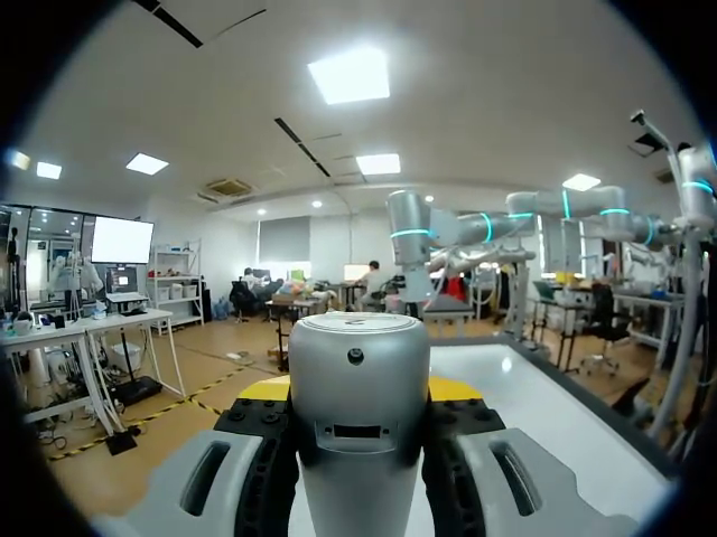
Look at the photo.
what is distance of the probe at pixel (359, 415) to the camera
Approximately 0.07 metres.
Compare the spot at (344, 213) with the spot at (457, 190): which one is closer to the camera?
That would be the spot at (457, 190).
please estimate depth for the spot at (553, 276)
About 3.74 metres from the camera.
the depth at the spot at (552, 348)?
Estimated at 2.22 metres.
